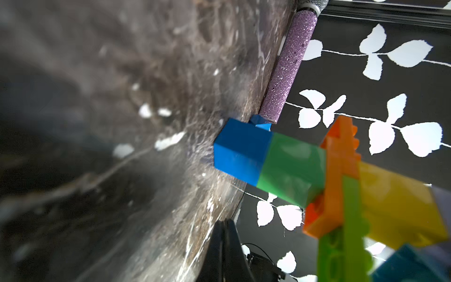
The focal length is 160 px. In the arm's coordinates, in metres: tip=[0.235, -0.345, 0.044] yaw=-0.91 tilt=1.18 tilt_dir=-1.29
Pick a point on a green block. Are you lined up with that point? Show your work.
Green block: pixel (293, 170)
Going straight down, the gripper lands at: (221, 226)
Gap right in the picture ≈ 0.045 m
Gap up in the picture ≈ 0.013 m
Picture right, in the arm's axes = (cos(yaw), sin(yaw)) = (cos(-0.91), sin(-0.91)) = (0.614, -0.790)
Picture up, in the arm's axes = (-sin(yaw), cos(yaw)) = (0.790, 0.614)
Move = gap right × picture right + gap up × picture up = 0.045 × (0.614, -0.790) + 0.013 × (0.790, 0.614) = (0.038, -0.028) m
Goal = tip + move = (0.235, -0.345) + (0.038, -0.028) = (0.273, -0.373) m
Distance to move = √(0.038² + (-0.028)²) = 0.047 m
Lined up (within 0.02 m)? 0.047 ≥ 0.02, so no
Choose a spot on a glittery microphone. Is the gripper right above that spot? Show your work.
Glittery microphone: pixel (284, 72)
Going straight down, the gripper lands at: (221, 226)
Gap right in the picture ≈ 0.261 m
Gap up in the picture ≈ -0.026 m (measured parallel to the ground, though from here the point appears above the landing spot)
Picture right, in the arm's axes = (cos(yaw), sin(yaw)) = (cos(-0.91), sin(-0.91)) = (0.614, -0.790)
Picture up, in the arm's axes = (-sin(yaw), cos(yaw)) = (0.790, 0.614)
Move = gap right × picture right + gap up × picture up = 0.261 × (0.614, -0.790) + (-0.026) × (0.790, 0.614) = (0.140, -0.222) m
Goal = tip + move = (0.235, -0.345) + (0.140, -0.222) = (0.375, -0.567) m
Distance to move = √(0.140² + (-0.222)²) = 0.262 m
Lined up (within 0.02 m)? 0.262 ≥ 0.02, so no
